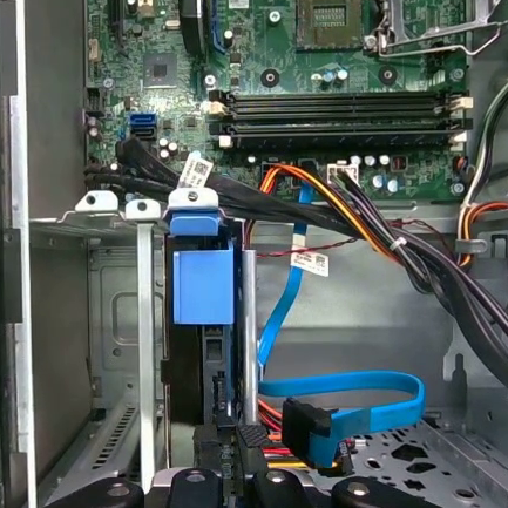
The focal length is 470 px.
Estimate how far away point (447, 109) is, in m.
0.28
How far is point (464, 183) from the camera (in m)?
0.29
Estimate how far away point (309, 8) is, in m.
0.30
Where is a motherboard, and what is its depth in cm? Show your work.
Position in the image: (249, 74)
Edge pixels: (87, 90), (465, 90)
Apparent span = 465 - 87 = 378 px
True span ≈ 24.1 cm
Distance = focal length · true span / apparent span = 470 · 24.1 / 378 = 30.0 cm
